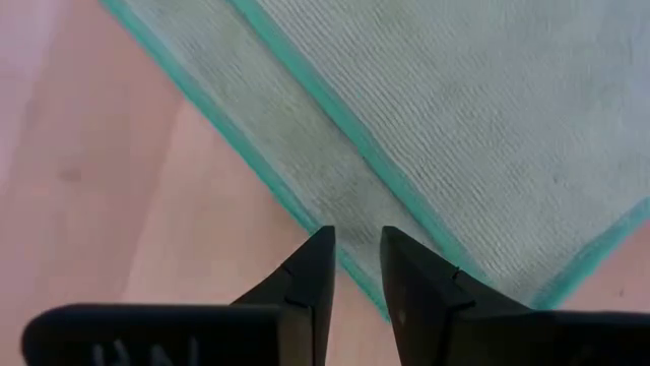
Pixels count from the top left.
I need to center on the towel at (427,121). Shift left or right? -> right
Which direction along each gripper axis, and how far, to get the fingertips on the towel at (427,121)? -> right by 0.026 m, up by 0.037 m and forward by 0.024 m
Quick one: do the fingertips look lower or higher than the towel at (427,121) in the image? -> lower
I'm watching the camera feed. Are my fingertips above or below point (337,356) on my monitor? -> above
